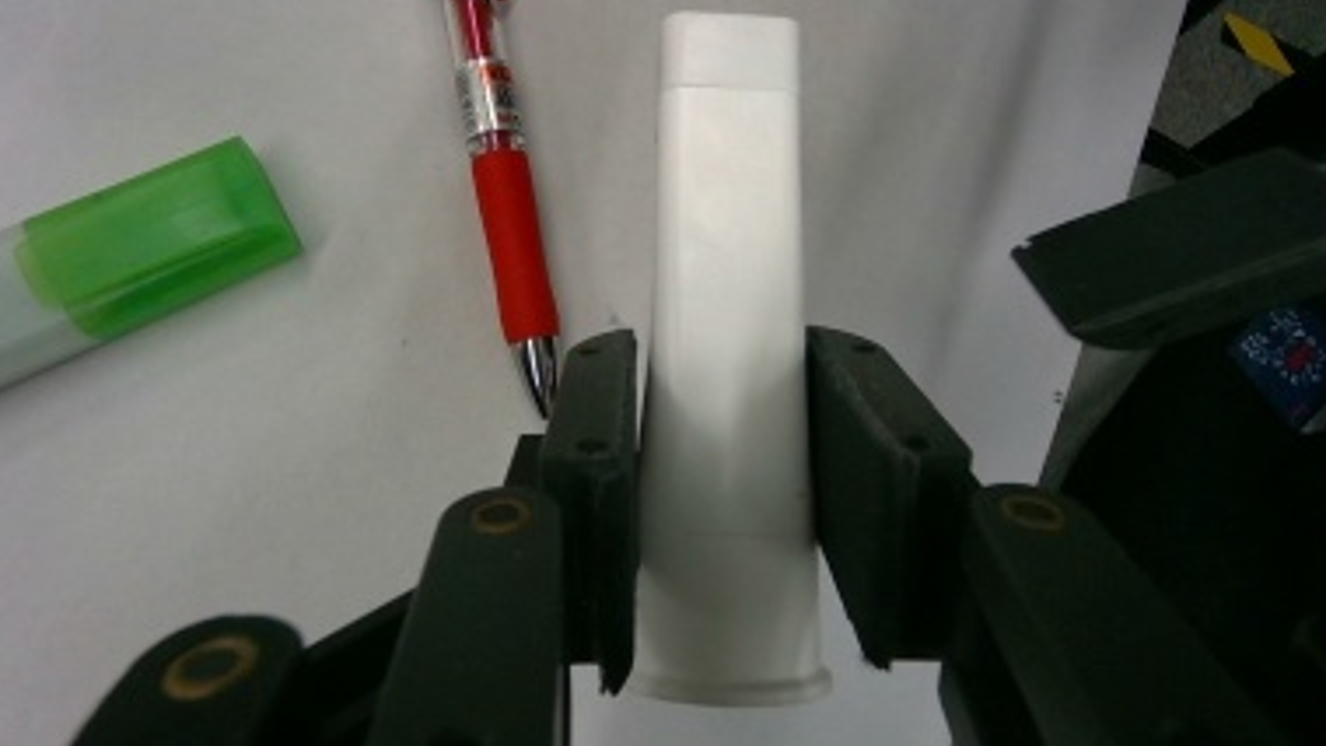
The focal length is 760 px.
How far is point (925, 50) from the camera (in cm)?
18.6
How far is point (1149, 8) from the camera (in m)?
0.201
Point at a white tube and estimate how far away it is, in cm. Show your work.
Pixel: (725, 583)
Opposite edges: (731, 15), (731, 705)
Apparent size = 705 − 15 = 690 px
Physical size ≈ 7.6 cm
Distance = focal length × physical size ÷ apparent size = 760 × 7.6 ÷ 690 = 8.4 cm
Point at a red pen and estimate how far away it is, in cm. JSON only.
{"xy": [530, 327], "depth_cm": 15.1}
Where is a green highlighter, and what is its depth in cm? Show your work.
Pixel: (68, 278)
Opposite edges: (56, 212), (111, 337)
Apparent size = √((111 − 56)² + (337 − 212)²) = 137 px
Physical size ≈ 2.4 cm
Distance = focal length × physical size ÷ apparent size = 760 × 2.4 ÷ 137 = 13.3 cm
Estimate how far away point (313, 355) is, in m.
0.152
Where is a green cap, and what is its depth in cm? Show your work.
Pixel: (155, 243)
Opposite edges: (129, 178), (180, 305)
Apparent size = √((180 − 129)² + (305 − 178)²) = 137 px
Physical size ≈ 2.4 cm
Distance = focal length × physical size ÷ apparent size = 760 × 2.4 ÷ 137 = 13.3 cm
